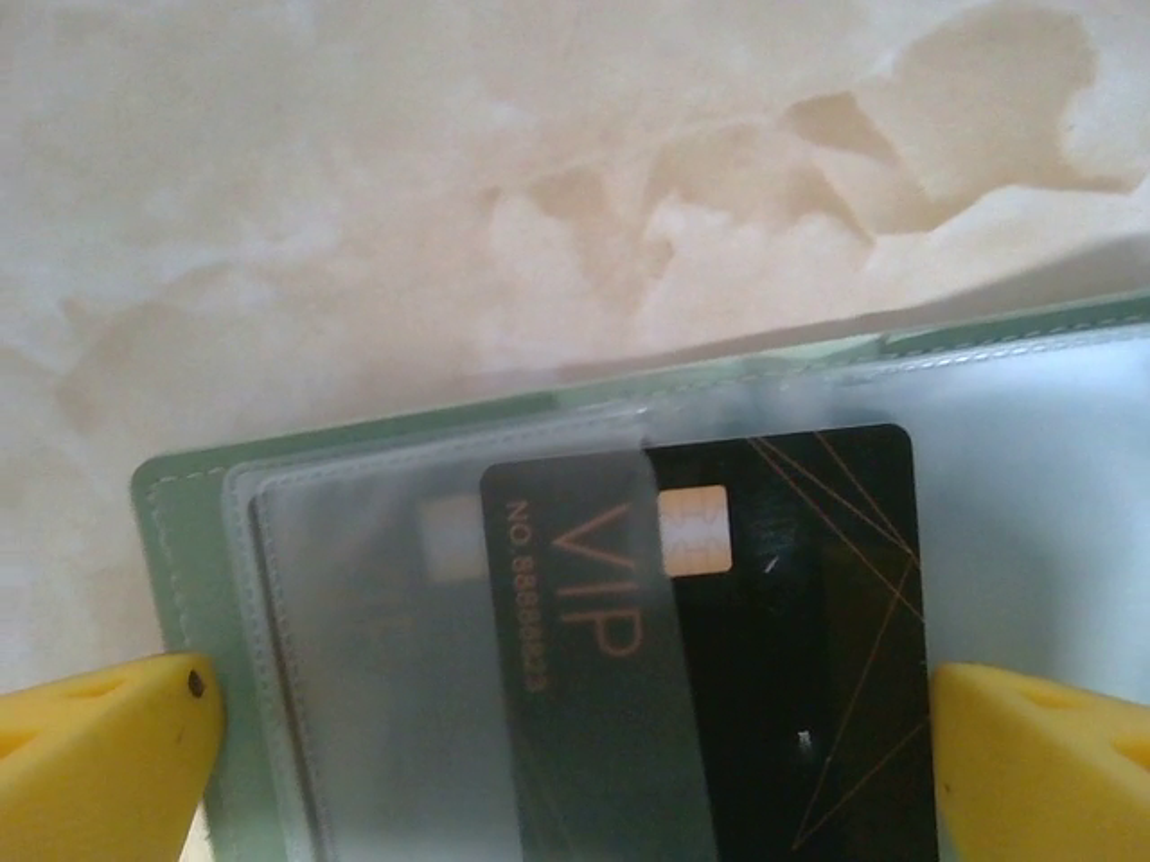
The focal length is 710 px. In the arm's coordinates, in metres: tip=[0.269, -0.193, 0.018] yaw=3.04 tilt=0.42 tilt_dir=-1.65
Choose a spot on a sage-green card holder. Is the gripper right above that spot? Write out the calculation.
Sage-green card holder: at (180, 539)
Spot straight below the gripper: (569, 694)
Error right in the picture ≈ -0.052 m
Error up in the picture ≈ 0.020 m
Picture right, in the arm's axes = (cos(yaw), sin(yaw)) = (cos(3.04), sin(3.04)) = (-0.995, 0.101)
Picture up, in the arm's axes = (-sin(yaw), cos(yaw)) = (-0.101, -0.995)
Move = error right * picture right + error up * picture up = -0.052 * (-0.995, 0.101) + 0.020 * (-0.101, -0.995) = (0.050, -0.025) m
Goal = tip + move = (0.269, -0.193) + (0.050, -0.025) = (0.319, -0.218) m
Length of the move = sqrt(0.050^2 + (-0.025)^2) = 0.056 m
Lined up (within 0.02 m)? 0.056 >= 0.02, so no
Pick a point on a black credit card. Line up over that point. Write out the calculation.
Black credit card: at (791, 629)
Spot straight below the gripper: (569, 694)
Error right in the picture ≈ 0.027 m
Error up in the picture ≈ 0.011 m
Picture right, in the arm's axes = (cos(yaw), sin(yaw)) = (cos(3.04), sin(3.04)) = (-0.995, 0.101)
Picture up, in the arm's axes = (-sin(yaw), cos(yaw)) = (-0.101, -0.995)
Move = error right * picture right + error up * picture up = 0.027 * (-0.995, 0.101) + 0.011 * (-0.101, -0.995) = (-0.028, -0.008) m
Goal = tip + move = (0.269, -0.193) + (-0.028, -0.008) = (0.241, -0.201) m
Length of the move = sqrt((-0.028)^2 + (-0.008)^2) = 0.029 m
Lined up already (within 0.02 m)? 0.029 >= 0.02, so no
